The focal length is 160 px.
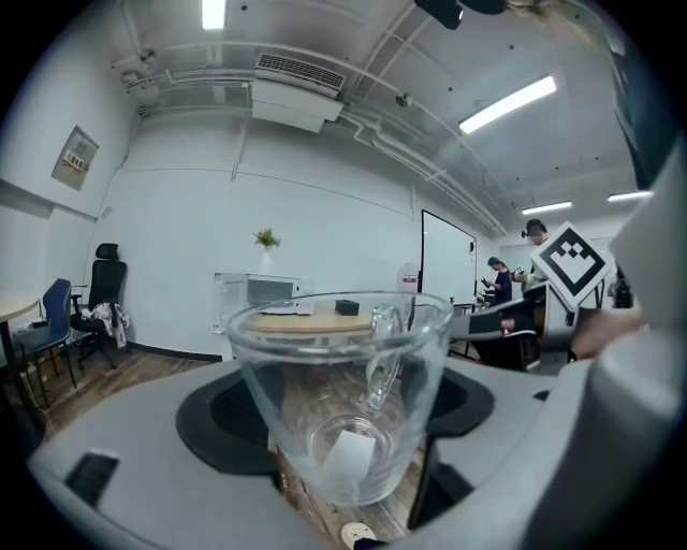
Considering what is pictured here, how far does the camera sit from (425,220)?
1.388 m

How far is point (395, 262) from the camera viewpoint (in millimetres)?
2384

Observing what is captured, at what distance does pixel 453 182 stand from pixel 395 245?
156.8 centimetres

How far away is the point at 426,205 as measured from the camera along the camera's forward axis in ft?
9.036

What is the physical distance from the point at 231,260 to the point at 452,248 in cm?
240.8

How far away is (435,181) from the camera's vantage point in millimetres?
2307

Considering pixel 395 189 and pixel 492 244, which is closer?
pixel 395 189

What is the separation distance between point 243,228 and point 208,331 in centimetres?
119.0

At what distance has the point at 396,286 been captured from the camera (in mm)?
2371

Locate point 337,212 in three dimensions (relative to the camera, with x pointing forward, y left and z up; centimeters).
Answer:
(202.8, 6.7, 82.2)

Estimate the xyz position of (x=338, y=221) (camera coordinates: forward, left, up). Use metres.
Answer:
(2.027, 0.052, 0.688)

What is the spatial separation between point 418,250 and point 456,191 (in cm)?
145.6

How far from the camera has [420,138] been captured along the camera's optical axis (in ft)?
6.459

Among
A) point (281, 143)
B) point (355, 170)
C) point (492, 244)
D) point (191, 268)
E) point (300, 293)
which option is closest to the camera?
point (300, 293)

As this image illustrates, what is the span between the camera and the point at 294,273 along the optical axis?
70.83 inches

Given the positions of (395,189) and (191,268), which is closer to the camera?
(191,268)

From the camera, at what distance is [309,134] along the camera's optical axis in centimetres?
187.9

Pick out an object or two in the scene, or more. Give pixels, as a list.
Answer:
- clear glass cup (344, 393)
